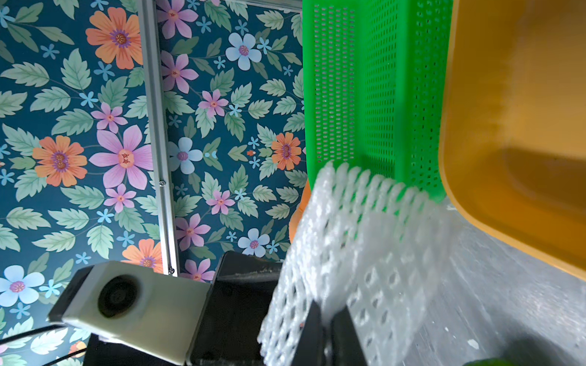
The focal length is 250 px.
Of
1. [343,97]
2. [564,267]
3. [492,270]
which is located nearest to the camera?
[564,267]

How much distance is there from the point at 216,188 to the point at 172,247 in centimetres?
17.4

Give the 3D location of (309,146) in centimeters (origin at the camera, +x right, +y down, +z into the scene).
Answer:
(3.3, -6.1, 43.6)

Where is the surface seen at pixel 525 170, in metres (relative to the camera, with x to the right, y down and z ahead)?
(0.193, -0.009, 0.184)

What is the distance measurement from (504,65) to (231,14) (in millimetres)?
643

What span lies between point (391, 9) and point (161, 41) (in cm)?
53.9

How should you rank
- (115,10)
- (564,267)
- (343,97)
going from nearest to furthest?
1. (564,267)
2. (343,97)
3. (115,10)

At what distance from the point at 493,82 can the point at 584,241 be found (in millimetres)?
119

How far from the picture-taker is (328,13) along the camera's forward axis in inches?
15.46

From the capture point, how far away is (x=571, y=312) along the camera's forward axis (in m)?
0.167

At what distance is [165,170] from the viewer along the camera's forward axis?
64.7cm

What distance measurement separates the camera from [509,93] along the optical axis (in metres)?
0.182

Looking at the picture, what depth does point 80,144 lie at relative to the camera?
2.000 ft

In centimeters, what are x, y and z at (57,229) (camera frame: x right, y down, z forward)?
(-52.3, 9.4, 63.3)

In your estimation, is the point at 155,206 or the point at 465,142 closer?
the point at 465,142

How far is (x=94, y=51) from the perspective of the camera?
58.0 cm

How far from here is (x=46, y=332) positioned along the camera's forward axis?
2.203 ft

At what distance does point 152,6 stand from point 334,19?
1.435ft

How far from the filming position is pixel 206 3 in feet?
2.026

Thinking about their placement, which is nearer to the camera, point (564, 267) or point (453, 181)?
point (564, 267)

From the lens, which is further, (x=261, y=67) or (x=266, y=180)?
(x=266, y=180)

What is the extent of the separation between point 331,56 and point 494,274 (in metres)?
0.363

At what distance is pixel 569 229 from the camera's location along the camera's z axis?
0.476 ft
